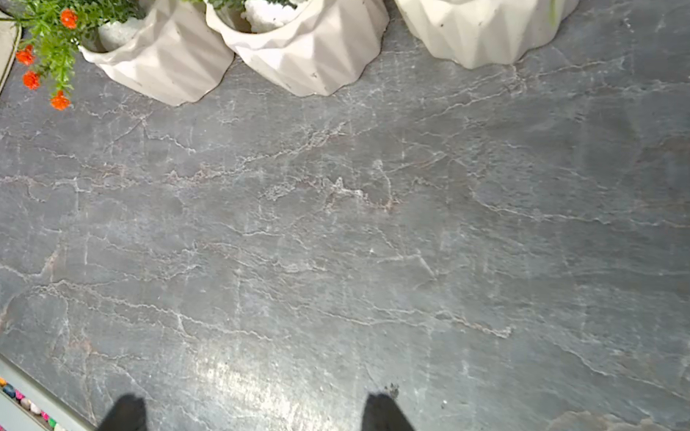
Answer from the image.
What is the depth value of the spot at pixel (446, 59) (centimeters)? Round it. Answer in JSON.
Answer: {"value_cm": 28}
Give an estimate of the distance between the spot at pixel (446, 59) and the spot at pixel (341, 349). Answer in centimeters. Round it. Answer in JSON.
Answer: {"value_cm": 16}
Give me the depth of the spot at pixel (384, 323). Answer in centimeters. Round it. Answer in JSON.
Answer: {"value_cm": 29}
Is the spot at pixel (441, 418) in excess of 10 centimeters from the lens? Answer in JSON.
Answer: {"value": true}
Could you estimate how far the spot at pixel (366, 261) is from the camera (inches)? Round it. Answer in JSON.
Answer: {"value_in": 11}
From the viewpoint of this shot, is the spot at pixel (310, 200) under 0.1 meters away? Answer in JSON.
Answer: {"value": false}
